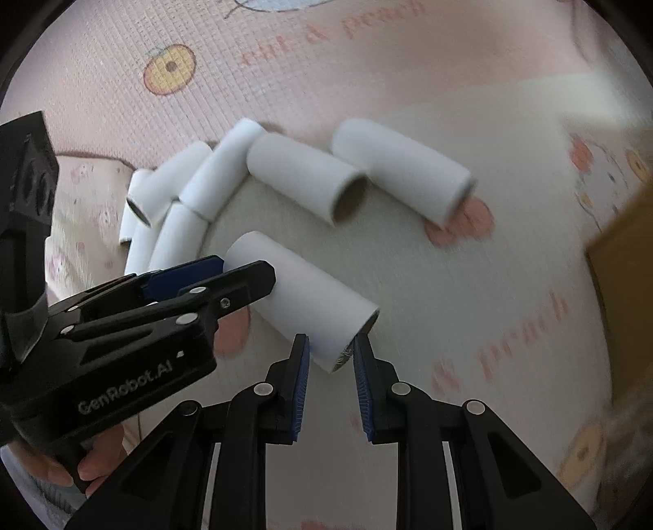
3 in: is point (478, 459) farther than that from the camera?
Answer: no
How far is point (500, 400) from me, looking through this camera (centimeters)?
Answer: That's 11.5 cm.
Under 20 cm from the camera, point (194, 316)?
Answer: yes
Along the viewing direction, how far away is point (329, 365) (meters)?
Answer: Roughly 0.119 m.
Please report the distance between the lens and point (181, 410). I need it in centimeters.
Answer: Close to 6.1 cm.
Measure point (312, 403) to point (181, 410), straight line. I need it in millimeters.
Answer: Approximately 107 mm.
